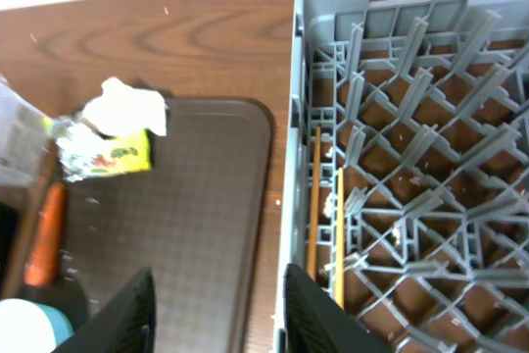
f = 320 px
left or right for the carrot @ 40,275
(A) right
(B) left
B
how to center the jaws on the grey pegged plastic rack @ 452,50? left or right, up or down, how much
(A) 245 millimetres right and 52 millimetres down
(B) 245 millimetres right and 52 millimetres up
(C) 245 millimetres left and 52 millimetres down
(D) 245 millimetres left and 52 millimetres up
B
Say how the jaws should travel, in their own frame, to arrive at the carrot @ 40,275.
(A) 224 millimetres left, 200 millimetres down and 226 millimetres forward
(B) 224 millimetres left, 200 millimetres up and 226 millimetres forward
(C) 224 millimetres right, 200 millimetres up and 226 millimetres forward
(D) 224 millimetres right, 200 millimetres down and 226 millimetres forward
A
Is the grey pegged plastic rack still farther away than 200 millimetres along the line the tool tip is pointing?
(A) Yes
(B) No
A
